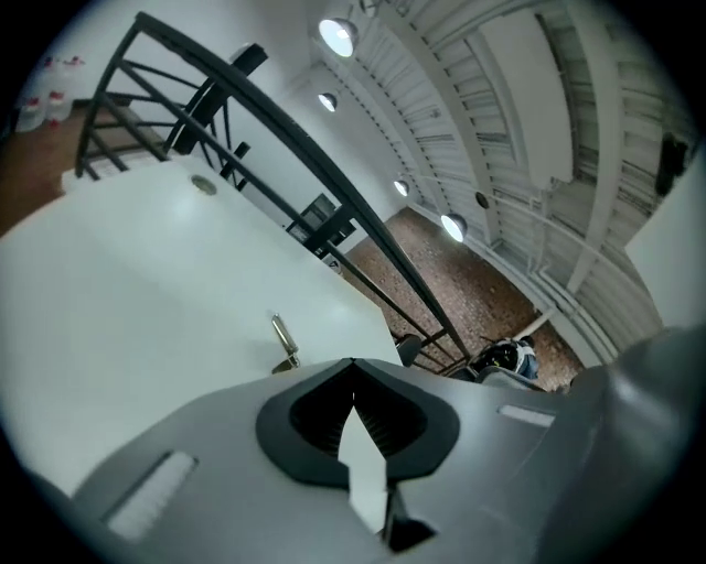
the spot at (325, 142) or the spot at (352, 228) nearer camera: spot at (325, 142)
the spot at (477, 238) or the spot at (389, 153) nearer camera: spot at (477, 238)
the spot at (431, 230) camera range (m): 4.45
